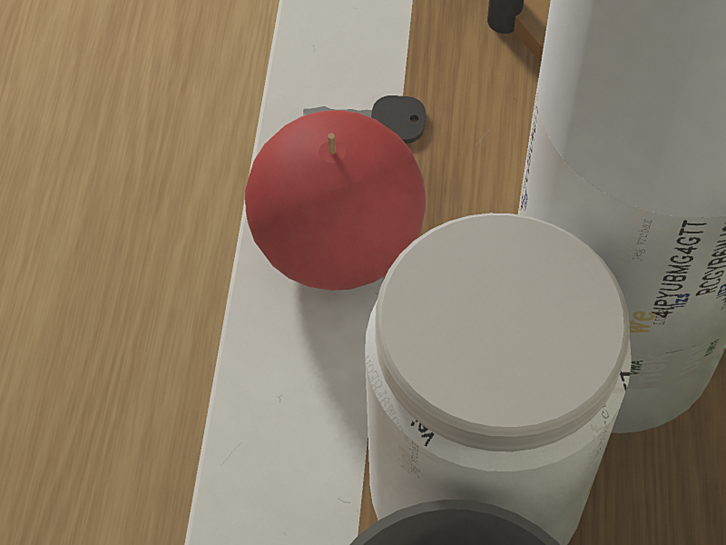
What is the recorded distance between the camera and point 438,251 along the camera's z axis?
0.398 meters

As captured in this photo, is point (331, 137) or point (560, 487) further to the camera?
point (331, 137)

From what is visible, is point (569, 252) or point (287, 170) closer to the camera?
point (569, 252)

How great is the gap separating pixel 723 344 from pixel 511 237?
0.124 meters

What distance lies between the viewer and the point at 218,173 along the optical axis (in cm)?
136.4

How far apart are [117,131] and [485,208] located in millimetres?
893

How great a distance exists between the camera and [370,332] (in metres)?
0.405

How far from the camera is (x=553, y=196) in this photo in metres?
0.412

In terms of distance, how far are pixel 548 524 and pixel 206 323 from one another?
2.841 ft

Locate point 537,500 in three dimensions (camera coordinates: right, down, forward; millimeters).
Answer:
(55, 71, 408)

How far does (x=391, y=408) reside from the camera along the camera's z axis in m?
0.391

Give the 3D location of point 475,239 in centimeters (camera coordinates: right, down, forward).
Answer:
(3.4, -1.0, 40.0)

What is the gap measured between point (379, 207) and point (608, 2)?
0.611ft

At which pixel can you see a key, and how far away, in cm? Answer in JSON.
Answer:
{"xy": [393, 115], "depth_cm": 59.1}

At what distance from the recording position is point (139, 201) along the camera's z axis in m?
1.349

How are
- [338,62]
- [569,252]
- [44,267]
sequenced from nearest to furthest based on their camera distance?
1. [569,252]
2. [338,62]
3. [44,267]

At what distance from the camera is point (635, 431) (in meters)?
0.514

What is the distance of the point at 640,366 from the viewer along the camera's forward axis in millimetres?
463
